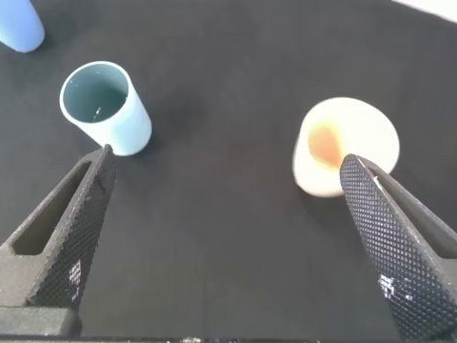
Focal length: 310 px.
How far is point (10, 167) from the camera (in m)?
0.39
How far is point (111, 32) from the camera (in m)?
0.43
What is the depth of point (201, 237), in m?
0.34
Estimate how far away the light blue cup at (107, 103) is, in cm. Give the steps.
Physical size ≈ 10.6 cm
Endpoints: (70, 75), (149, 136)
Size in pixels = √((149 - 70)² + (136 - 75)²) = 100 px
Distance from the camera = focal length · physical size / size in pixels = 310 · 10.6 / 100 = 32.9 cm
